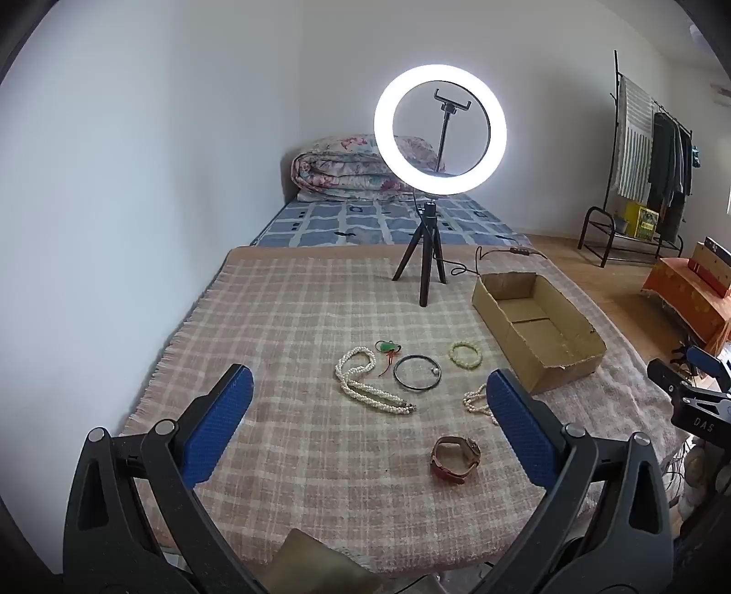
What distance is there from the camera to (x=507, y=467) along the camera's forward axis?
0.863 ft

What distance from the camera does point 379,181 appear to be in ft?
4.28

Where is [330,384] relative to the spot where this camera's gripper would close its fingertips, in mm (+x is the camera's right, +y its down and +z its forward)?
(-53, 102, 256)

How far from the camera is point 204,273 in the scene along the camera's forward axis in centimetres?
59.7

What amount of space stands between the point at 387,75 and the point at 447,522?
195.3 cm

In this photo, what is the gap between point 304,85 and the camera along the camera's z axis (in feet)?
4.53

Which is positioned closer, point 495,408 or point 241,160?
point 495,408

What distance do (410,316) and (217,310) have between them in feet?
1.27

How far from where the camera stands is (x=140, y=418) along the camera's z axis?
283 mm

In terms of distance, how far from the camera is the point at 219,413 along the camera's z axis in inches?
3.03

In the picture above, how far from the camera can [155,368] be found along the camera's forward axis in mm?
369

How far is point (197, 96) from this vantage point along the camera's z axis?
43.2 centimetres

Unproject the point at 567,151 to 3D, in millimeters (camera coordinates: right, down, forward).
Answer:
(1544, -1063, 1565)

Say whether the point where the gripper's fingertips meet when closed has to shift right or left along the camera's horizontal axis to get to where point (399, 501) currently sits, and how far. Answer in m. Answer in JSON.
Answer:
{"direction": "right", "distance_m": 0.036}

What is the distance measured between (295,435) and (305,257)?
1.669ft

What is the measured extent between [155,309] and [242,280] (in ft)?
0.81

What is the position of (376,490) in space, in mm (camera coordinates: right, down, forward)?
(10, 223, 255)

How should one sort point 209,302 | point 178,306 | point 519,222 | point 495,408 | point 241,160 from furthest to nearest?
point 519,222 → point 241,160 → point 209,302 → point 178,306 → point 495,408

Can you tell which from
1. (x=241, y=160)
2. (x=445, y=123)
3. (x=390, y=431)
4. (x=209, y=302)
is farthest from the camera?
(x=241, y=160)

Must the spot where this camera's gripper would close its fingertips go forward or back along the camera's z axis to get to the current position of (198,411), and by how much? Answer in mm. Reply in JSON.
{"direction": "back", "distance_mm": 59}

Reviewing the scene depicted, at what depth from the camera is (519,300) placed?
55.5 cm

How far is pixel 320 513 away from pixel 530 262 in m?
0.81

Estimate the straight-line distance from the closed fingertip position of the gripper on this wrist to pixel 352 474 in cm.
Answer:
22.7

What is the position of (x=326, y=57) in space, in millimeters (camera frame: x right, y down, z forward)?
(-247, -1421, 1287)

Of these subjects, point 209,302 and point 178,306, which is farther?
point 209,302

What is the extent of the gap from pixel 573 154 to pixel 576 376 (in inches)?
84.04

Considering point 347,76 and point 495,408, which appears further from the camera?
point 347,76
